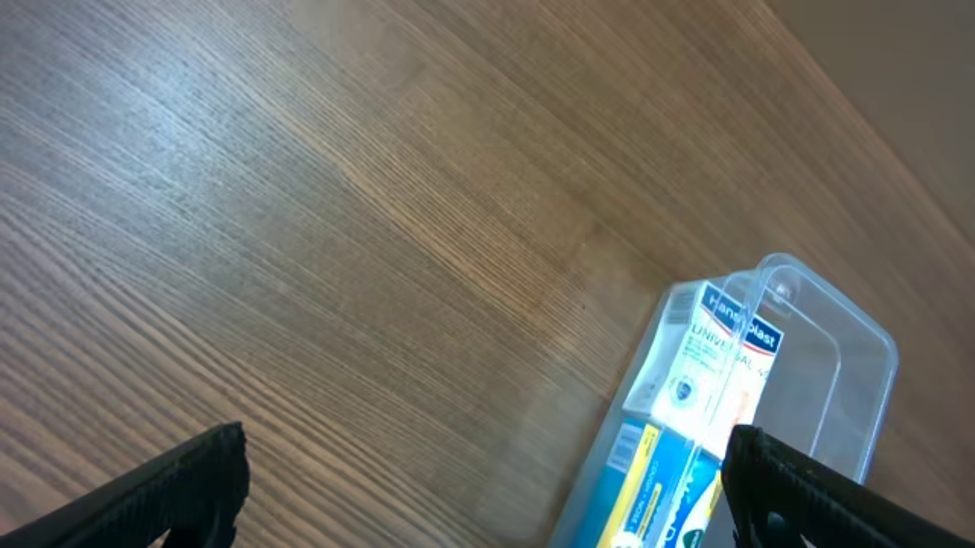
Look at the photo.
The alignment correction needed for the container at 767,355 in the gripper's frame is 7.9 inches to the right and 5.4 inches down.
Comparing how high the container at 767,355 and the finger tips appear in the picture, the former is higher.
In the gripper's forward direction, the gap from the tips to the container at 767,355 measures 8.8 inches.
